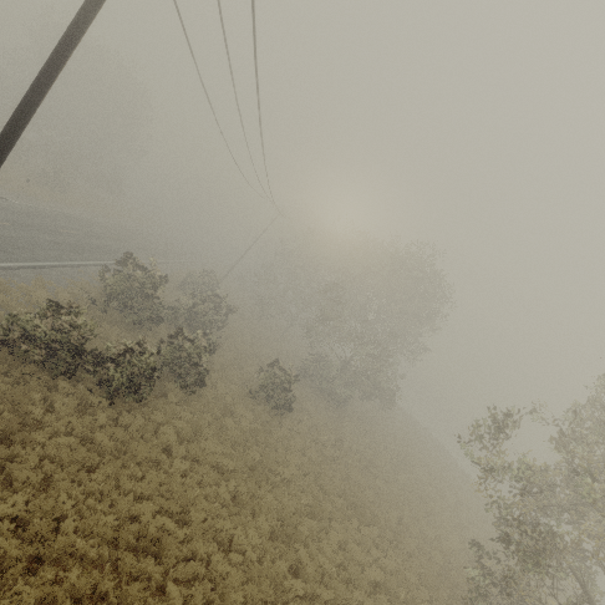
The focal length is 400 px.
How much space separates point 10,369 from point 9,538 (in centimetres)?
678

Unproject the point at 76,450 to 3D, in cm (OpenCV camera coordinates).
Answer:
(-604, 401, 1083)

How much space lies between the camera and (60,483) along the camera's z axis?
976cm

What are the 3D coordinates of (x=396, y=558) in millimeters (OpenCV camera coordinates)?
(3921, 10687, 15577)

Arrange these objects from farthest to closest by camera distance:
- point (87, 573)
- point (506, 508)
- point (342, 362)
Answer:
point (342, 362) > point (506, 508) > point (87, 573)

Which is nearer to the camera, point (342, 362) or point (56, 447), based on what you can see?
point (56, 447)

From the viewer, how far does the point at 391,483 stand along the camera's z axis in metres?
23.1

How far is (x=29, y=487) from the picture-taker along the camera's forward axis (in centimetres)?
922

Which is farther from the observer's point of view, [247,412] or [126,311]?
[126,311]

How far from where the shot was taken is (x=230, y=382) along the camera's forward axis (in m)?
23.1

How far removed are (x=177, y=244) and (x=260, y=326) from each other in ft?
83.1

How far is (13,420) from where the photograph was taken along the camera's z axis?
1038 cm

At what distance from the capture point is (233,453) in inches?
605

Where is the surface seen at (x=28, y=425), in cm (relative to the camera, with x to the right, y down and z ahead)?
(-766, 350, 1144)

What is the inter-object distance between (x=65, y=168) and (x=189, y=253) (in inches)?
828

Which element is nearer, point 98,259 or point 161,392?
point 161,392

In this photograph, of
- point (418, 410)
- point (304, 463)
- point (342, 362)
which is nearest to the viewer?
point (304, 463)

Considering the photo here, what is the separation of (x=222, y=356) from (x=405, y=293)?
14276 millimetres

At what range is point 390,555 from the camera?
52.2 ft
